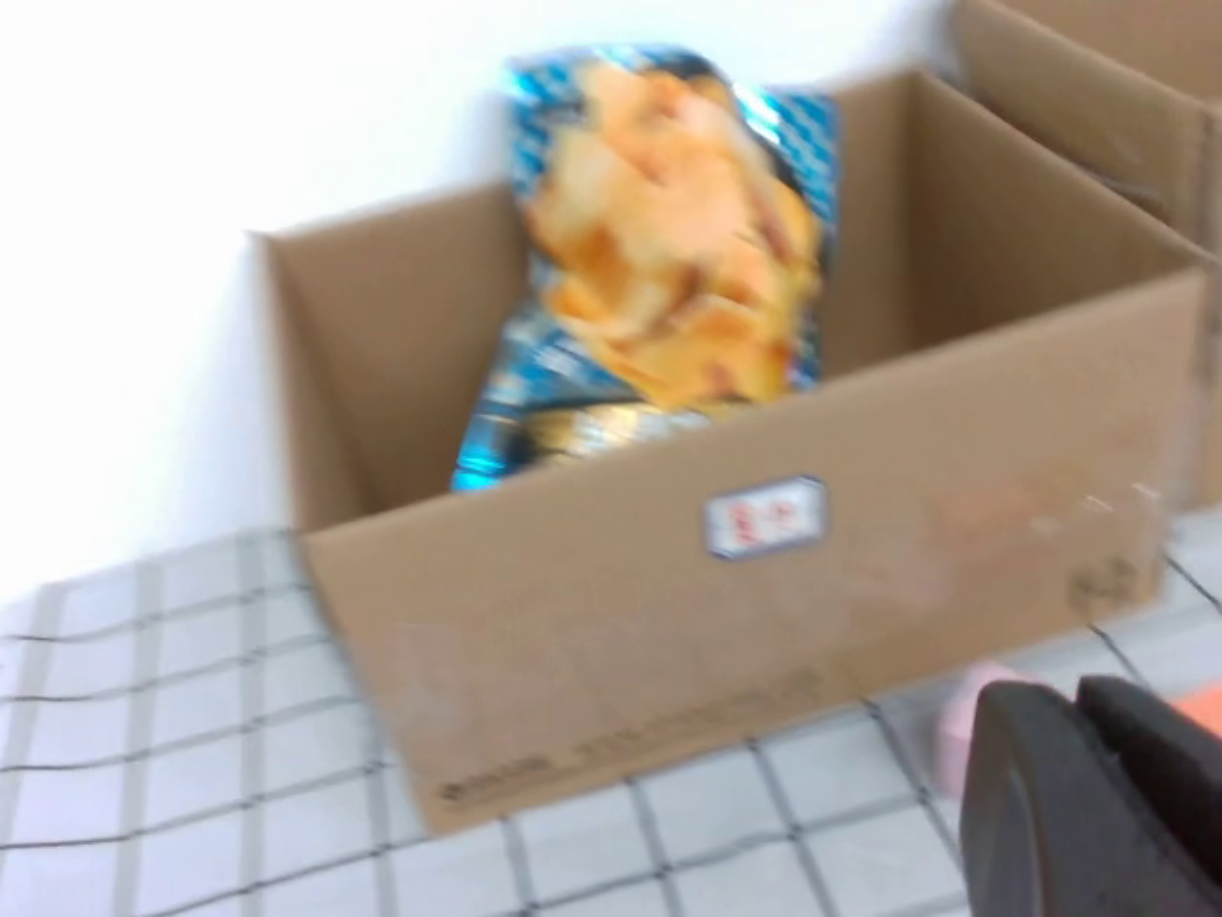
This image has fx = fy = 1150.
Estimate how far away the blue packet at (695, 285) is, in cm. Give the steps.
Physical size ~ 12.0 cm
Edges: (530, 263), (810, 301)
Size in pixels = sqrt((810 - 530)**2 + (301 - 263)**2) = 283 px
Depth = focal length * physical size / size in pixels = 1150 * 12.0 / 283 = 48.8 cm
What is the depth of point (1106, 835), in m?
0.082
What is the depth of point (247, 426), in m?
0.554
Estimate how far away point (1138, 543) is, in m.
0.430
